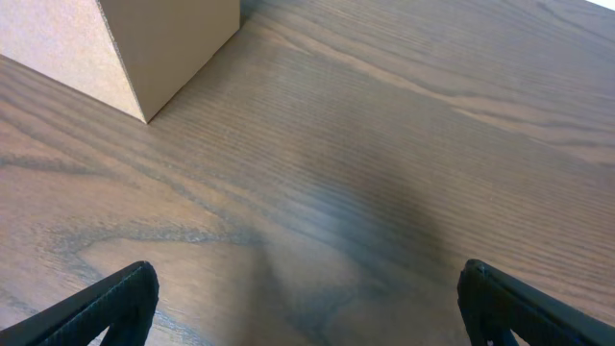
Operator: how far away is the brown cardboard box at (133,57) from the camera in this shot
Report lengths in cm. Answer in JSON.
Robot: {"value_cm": 18.2}
